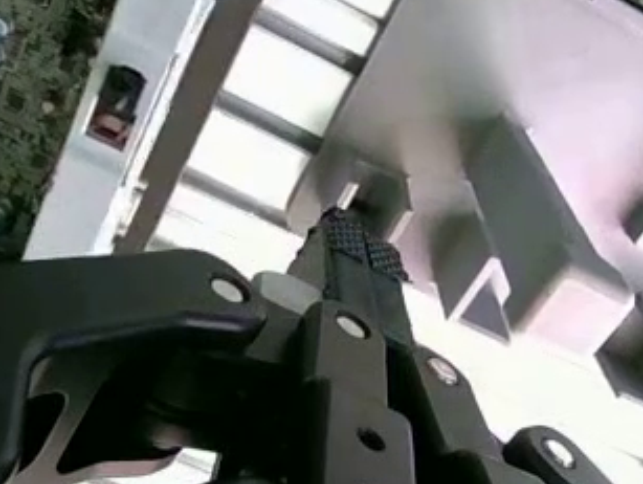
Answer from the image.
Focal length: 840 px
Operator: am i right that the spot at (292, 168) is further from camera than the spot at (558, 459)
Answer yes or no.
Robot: yes
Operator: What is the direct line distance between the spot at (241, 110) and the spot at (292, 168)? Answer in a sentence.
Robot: Measured point to point, the spot at (241, 110) and the spot at (292, 168) are 3.5cm apart.
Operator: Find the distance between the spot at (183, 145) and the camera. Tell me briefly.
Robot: From the lens, the spot at (183, 145) is about 36.3cm away.
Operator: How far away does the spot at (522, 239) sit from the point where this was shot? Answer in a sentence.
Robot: The distance between the camera and the spot at (522, 239) comes out to 28.9cm.
